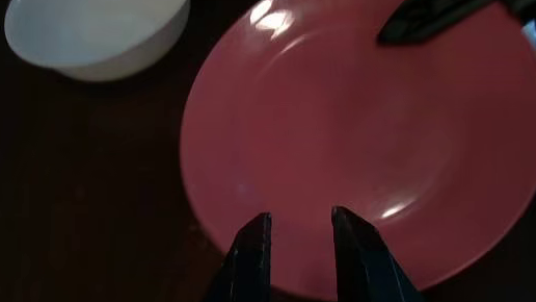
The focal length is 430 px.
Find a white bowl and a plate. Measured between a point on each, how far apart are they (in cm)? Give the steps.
White bowl: at (101, 10), depth ≈ 37.5 cm
Plate: at (309, 118), depth ≈ 27.1 cm
Offset across the image ≈ 20.1 cm
Depth offset = 37.5 - 27.1 = 10.4 cm
Total distance = sqrt(offset across the image^2 + depth offset^2) = sqrt(20.1^2 + 10.4^2) = 22.6 cm
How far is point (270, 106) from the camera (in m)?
0.280
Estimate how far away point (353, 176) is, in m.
0.246
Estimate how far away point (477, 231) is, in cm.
20.0
